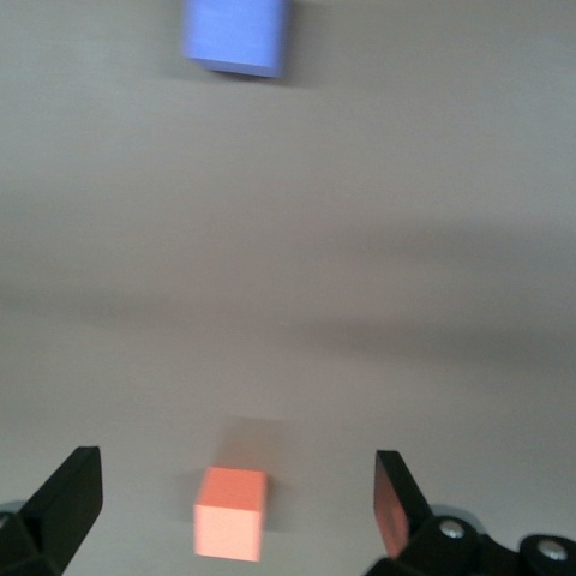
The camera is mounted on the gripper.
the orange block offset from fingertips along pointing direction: 27 cm
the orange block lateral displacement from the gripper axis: left by 3 cm
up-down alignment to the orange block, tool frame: down by 19 cm
